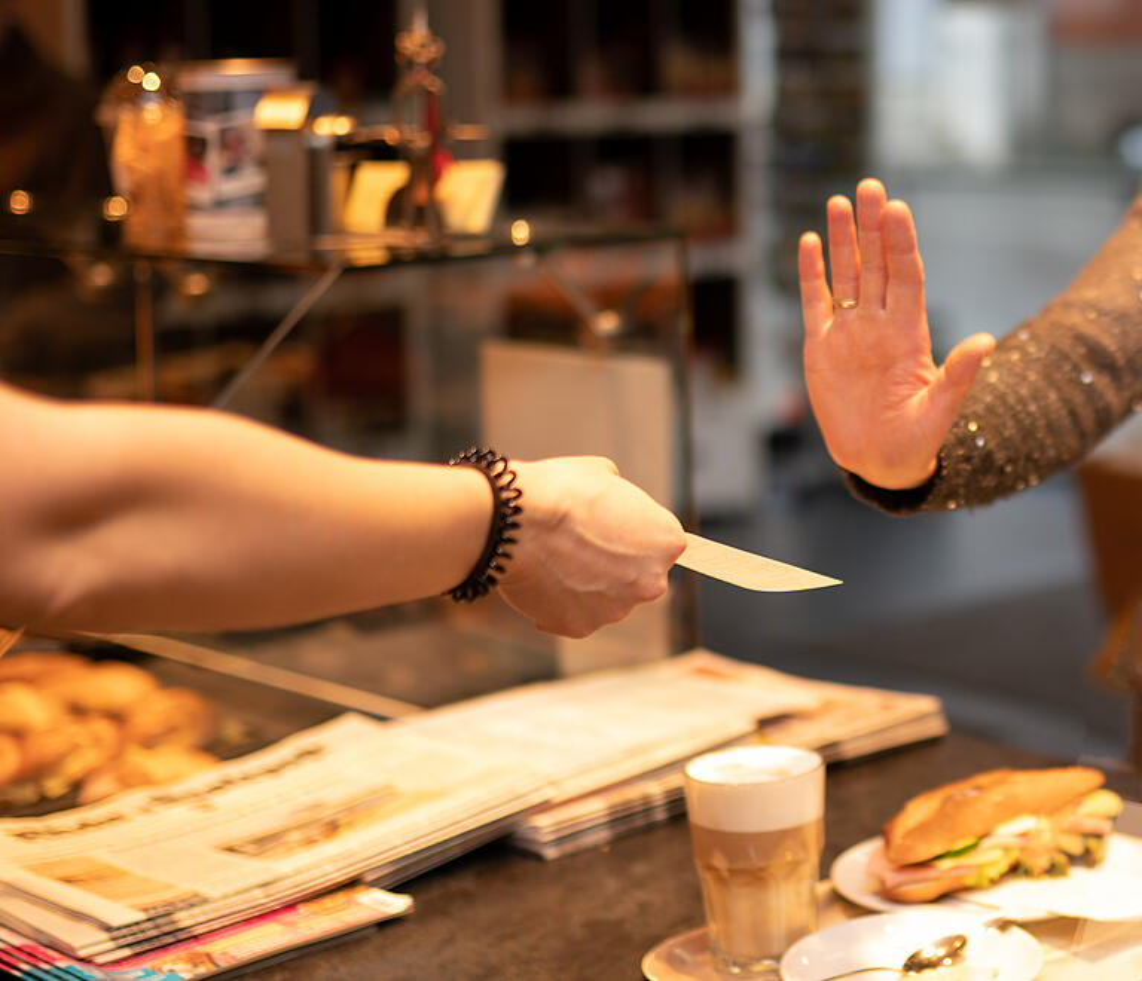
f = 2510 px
d(the bread roll at <980, 809>, the teaspoon at <921, 957>): 0.17 meters.
the newspaper at <806, 727> camera depth: 1.75 meters.
depth to the white paper slip: 1.32 meters.
d(the white paper slip at <747, 568>, the newspaper at <806, 727>): 0.45 meters.
the latte macchiato glass at <757, 849>_width: 0.07 meters.
the latte macchiato glass at <757, 849> len: 0.13 meters.
depth at the baguette sandwich: 1.49 meters.
